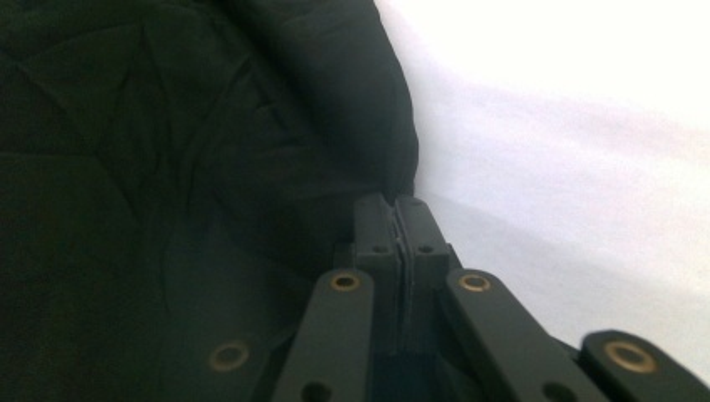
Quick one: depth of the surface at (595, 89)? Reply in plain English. In camera coordinates, the surface at (595, 89) has a depth of 0.135 m.
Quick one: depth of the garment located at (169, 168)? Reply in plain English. In camera coordinates, the garment located at (169, 168) has a depth of 0.158 m.
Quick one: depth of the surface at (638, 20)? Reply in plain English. In camera coordinates, the surface at (638, 20) has a depth of 0.144 m.
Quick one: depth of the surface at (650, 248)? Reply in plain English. In camera coordinates, the surface at (650, 248) has a depth of 0.109 m.
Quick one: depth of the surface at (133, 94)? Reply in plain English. In camera coordinates, the surface at (133, 94) has a depth of 0.170 m.
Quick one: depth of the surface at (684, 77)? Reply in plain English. In camera coordinates, the surface at (684, 77) has a depth of 0.131 m.
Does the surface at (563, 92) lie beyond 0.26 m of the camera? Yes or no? No.
